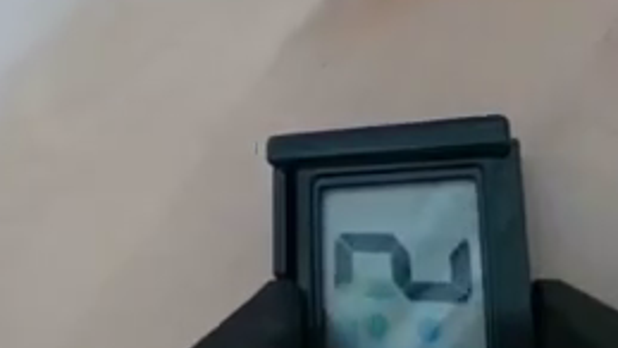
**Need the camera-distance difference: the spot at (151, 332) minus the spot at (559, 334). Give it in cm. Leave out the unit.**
3

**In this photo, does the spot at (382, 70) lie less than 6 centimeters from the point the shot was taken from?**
no

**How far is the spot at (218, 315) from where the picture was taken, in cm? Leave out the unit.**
11

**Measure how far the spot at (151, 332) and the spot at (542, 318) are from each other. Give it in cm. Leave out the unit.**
6

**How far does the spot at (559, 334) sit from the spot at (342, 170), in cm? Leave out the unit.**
3

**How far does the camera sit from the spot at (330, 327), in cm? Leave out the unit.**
9

